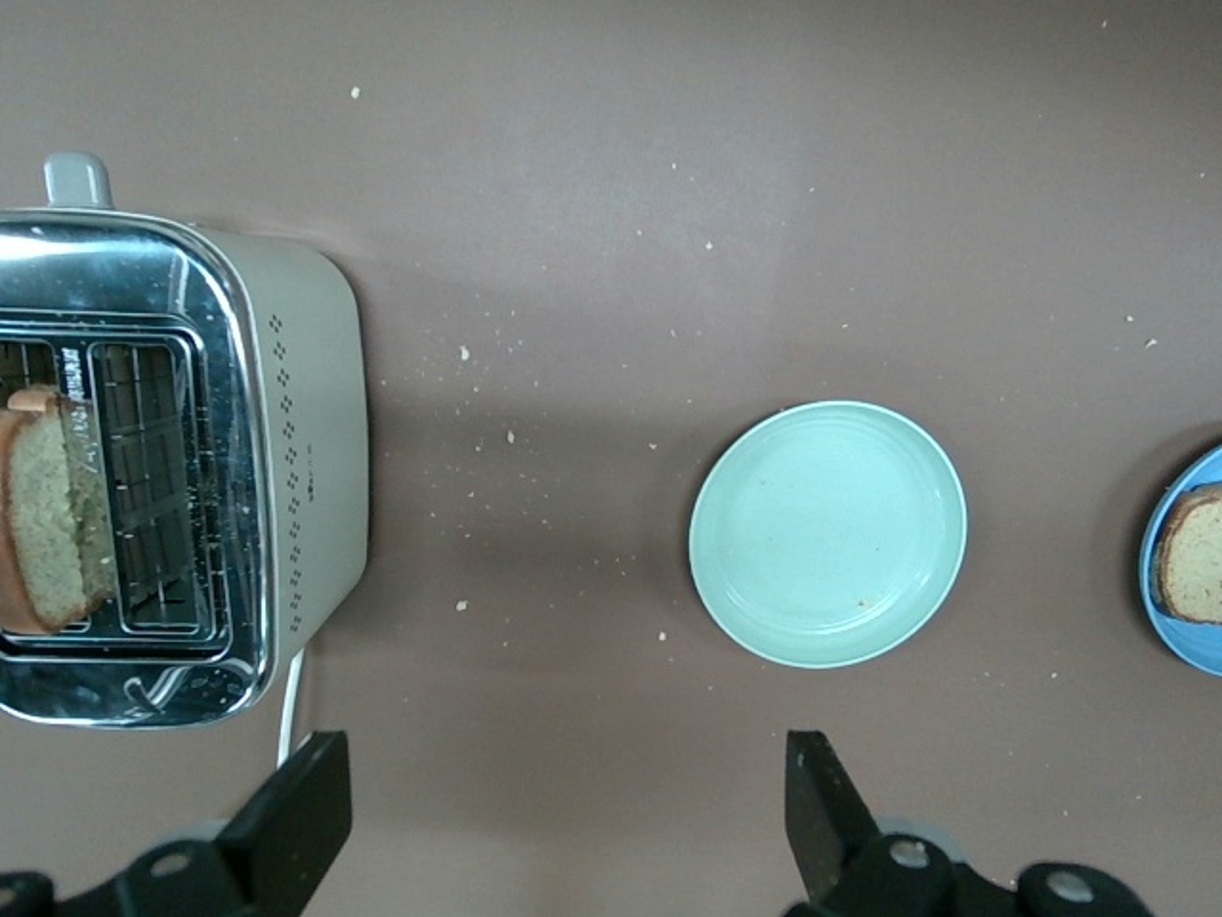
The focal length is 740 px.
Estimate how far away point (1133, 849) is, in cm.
61.8
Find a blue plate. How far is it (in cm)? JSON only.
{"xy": [829, 520], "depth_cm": 53.9}
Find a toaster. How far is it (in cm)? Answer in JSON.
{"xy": [210, 344], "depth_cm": 32.5}
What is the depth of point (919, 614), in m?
0.545
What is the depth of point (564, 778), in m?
0.585
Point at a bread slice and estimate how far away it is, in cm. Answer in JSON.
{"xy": [1190, 545], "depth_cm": 53.8}
